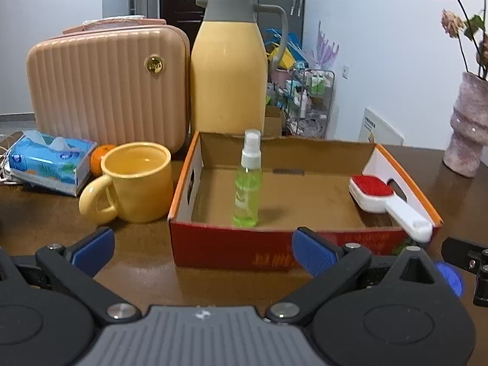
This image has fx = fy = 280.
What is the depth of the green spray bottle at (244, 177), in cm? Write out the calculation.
True size ~ 3.1 cm
Endpoints: (235, 177), (261, 179)
Size in the image = sqrt((261 - 235)**2 + (179 - 177)**2) = 26 px
Distance from the camera = focal length * true size / size in the image = 280 * 3.1 / 26 = 33.4 cm
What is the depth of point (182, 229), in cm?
26.6
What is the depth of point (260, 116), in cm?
49.5
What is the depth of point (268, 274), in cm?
28.9
